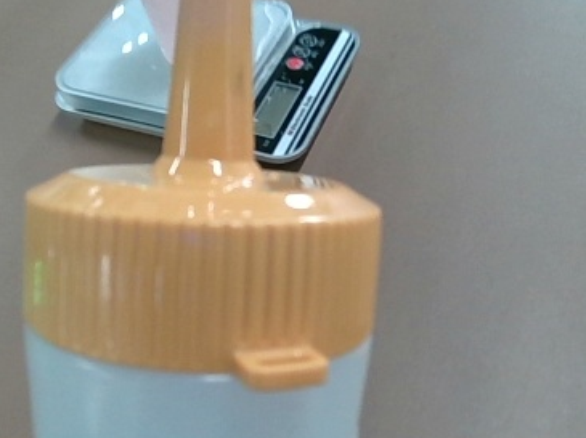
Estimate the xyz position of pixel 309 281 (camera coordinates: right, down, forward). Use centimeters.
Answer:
(0.2, 0.7, 7.0)

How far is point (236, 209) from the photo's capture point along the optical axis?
0.068 meters

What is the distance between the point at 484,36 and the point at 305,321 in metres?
0.484

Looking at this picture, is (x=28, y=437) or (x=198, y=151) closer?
(x=198, y=151)

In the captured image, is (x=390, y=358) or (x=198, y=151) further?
(x=390, y=358)

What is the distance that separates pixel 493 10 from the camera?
52.5 cm

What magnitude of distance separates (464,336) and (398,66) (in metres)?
0.232

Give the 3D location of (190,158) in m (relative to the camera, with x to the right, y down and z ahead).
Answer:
(-0.014, -0.008, 0.083)

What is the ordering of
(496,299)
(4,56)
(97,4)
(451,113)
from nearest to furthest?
(496,299) < (451,113) < (4,56) < (97,4)

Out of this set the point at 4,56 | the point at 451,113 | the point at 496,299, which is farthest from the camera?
the point at 4,56

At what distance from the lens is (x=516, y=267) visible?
0.370 metres

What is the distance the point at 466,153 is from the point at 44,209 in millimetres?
388

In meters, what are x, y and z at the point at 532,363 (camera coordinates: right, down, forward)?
(0.125, 0.077, 0.332)

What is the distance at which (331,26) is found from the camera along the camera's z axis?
49.4 centimetres

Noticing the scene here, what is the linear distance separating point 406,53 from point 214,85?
440 millimetres

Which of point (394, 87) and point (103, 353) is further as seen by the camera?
point (394, 87)

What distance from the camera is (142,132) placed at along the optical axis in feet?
1.510

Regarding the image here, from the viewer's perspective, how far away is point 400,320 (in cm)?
35.2

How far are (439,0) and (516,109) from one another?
0.142 meters

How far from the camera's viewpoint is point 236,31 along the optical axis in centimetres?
8.4

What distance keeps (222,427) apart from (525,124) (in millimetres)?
418

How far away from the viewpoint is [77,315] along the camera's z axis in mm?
69

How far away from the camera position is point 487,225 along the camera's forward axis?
0.390 meters
